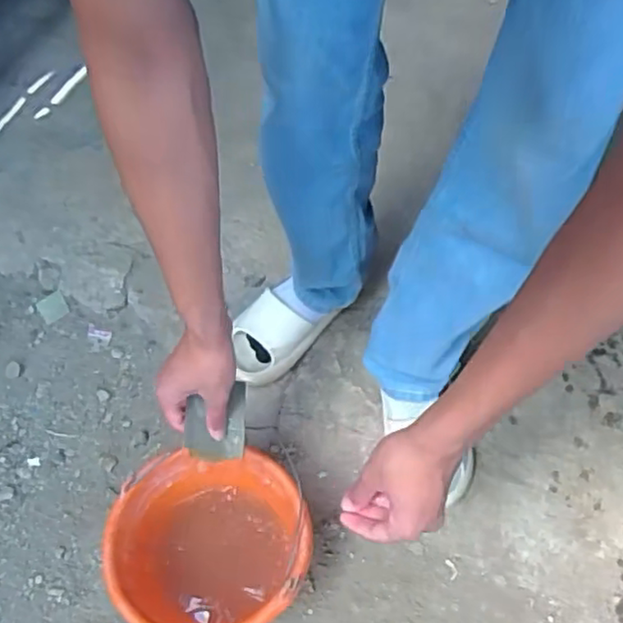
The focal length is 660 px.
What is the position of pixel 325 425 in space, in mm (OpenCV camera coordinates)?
(18, 170, 942)

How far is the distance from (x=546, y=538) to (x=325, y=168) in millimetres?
559

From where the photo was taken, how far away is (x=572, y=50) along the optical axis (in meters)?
0.47

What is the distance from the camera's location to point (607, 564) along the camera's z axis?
0.84 m

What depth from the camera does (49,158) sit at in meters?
1.24

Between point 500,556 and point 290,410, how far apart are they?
0.36 meters

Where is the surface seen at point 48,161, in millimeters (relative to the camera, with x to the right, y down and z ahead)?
(-485, -266, 1234)

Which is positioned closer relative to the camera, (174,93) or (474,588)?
(174,93)

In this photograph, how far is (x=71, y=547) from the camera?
87.9 centimetres

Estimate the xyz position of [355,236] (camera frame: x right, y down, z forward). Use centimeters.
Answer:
(5.2, -8.5, 84.0)

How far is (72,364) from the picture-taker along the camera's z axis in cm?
104.9

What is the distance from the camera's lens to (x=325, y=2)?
1.773ft

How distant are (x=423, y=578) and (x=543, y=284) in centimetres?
60.4

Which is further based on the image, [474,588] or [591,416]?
[591,416]

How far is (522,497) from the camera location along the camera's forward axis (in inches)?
34.69

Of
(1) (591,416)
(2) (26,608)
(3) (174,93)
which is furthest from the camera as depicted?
(1) (591,416)

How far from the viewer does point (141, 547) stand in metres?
0.79

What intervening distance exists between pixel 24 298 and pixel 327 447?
577 millimetres

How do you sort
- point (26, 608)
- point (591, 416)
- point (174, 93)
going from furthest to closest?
point (591, 416), point (26, 608), point (174, 93)

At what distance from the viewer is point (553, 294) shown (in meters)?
0.37

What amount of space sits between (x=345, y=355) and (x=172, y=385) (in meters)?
0.40

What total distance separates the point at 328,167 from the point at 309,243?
0.386 ft

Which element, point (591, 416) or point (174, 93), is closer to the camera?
point (174, 93)
